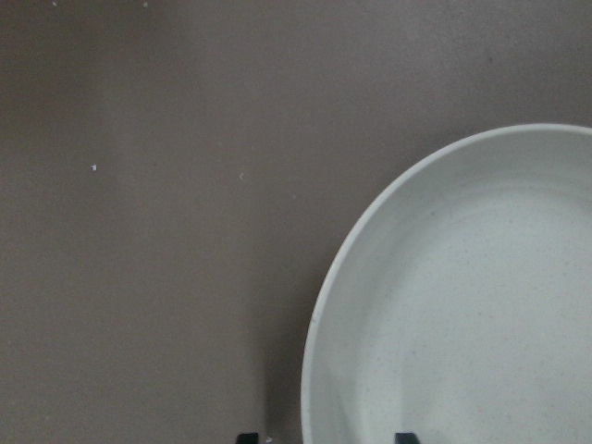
- Please compare the surface at x=8, y=370 and the surface at x=245, y=31 and say which is nearer to the camera.
- The surface at x=8, y=370
- Could you estimate how far the surface at x=276, y=129 is from the camera in mm? A rough figure will do.
- Around 186 millimeters
- Along the viewing direction, how far away is the surface at x=302, y=171 in mm? A rough figure will do.
- Around 184 millimeters
- Compute the depth of the surface at x=137, y=324 in camera coordinates. Give it in mm. A rough figure will do.
- Around 168 millimeters
- How far off is the surface at x=72, y=67 from the surface at x=245, y=31 in mm? A rough figure will do.
- Around 76 millimeters
- For the log: distance between the surface at x=495, y=162 and the surface at x=137, y=324 in mm? A rough figure will do.
- Around 155 millimeters
- From the camera, how far is the surface at x=495, y=162 in mm? A rough figure will do.
- Around 171 millimeters
- Along the viewing direction, how far away is the surface at x=72, y=67 in mm? A rough figure will do.
- Around 184 millimeters
